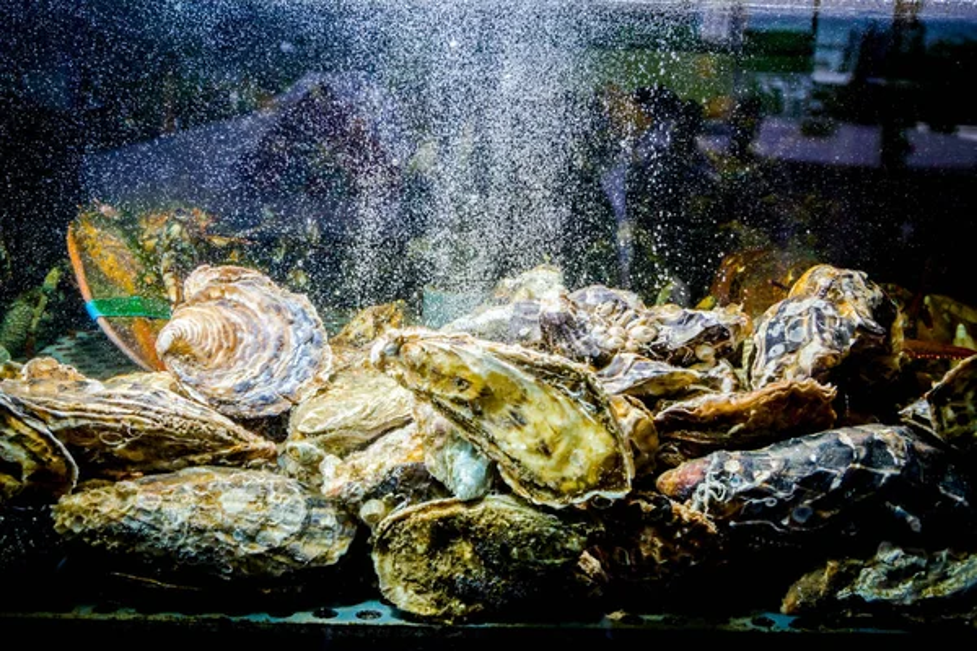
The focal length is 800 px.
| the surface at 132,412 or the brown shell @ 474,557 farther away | the surface at 132,412 |
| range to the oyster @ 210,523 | 333 millimeters |
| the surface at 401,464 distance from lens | 358 millimeters |
